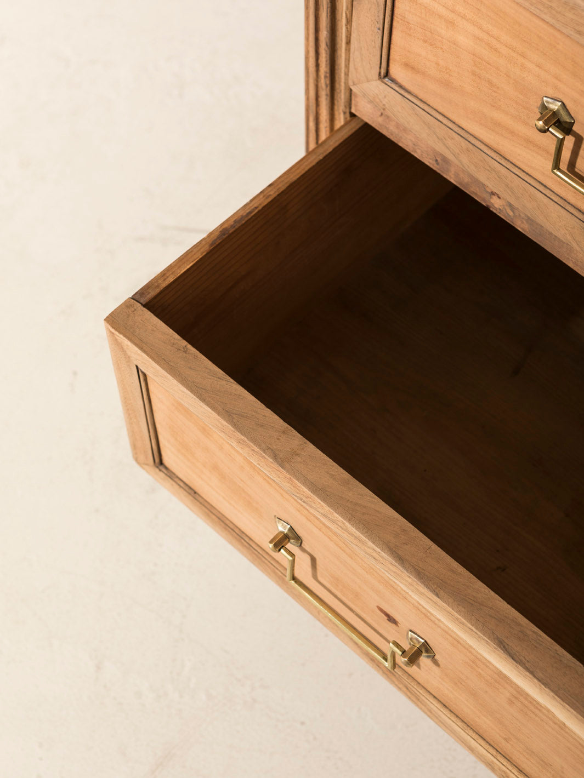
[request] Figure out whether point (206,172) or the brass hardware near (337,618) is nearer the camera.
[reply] The brass hardware near (337,618)
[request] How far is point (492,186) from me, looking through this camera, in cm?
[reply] 91.8 cm
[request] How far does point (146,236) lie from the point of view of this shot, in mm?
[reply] 1234 mm
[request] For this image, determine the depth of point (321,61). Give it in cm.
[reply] 98.1 cm
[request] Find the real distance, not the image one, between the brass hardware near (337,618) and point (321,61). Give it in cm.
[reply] 32.8 cm
